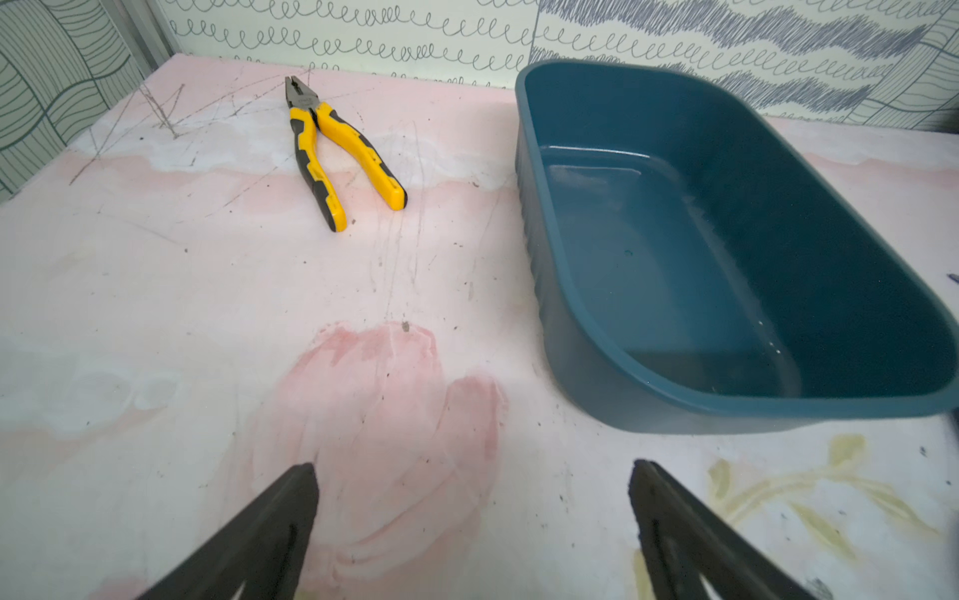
### Gripper-frame vertical error to the storage box seen at (586, 363)?
Up 0.008 m

### Quick one: is the storage box seen at (586, 363) leftward of the tool tip?
Nope

### How far ahead of the fingertips, along the approach axis, is the storage box seen at (586, 363)?
0.040 m

